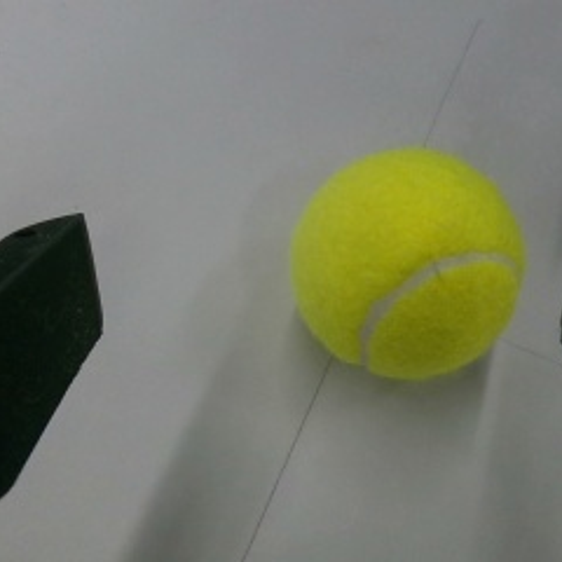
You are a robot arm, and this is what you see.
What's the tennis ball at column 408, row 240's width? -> 62 millimetres.
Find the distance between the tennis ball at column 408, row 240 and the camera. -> 120 millimetres.
